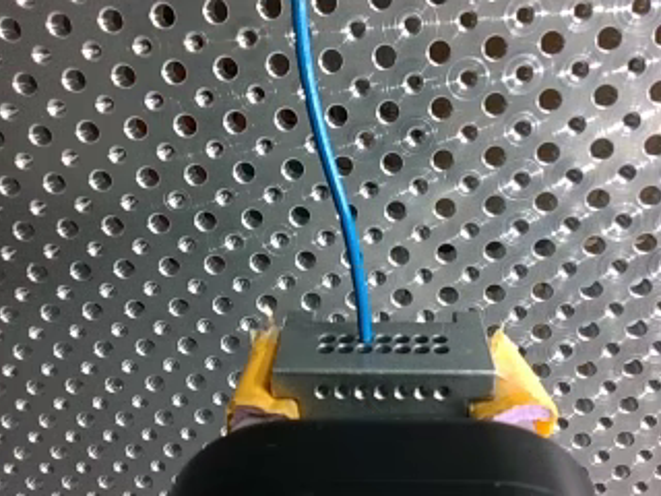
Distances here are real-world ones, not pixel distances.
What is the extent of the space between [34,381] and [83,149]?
124mm

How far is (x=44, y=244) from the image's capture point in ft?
0.92

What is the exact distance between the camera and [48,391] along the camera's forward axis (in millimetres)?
313

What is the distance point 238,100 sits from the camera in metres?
0.24

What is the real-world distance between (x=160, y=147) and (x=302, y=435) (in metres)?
0.20

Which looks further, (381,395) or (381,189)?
(381,189)

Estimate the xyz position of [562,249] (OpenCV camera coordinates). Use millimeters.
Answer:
(96, 0, 251)

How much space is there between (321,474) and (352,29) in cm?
18.8

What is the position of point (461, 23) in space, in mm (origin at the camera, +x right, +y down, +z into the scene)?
(48, -81, 226)

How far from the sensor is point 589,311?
260 millimetres

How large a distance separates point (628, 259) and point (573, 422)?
0.278 feet

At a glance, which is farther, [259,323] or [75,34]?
[259,323]

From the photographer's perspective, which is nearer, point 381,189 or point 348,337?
point 348,337

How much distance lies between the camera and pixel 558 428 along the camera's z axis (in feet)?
0.94

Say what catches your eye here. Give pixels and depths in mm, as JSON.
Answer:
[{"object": "connector", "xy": [383, 362], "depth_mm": 115}]

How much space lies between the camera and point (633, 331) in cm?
26.5

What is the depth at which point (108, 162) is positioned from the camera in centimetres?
26.1

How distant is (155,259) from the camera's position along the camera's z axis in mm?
276
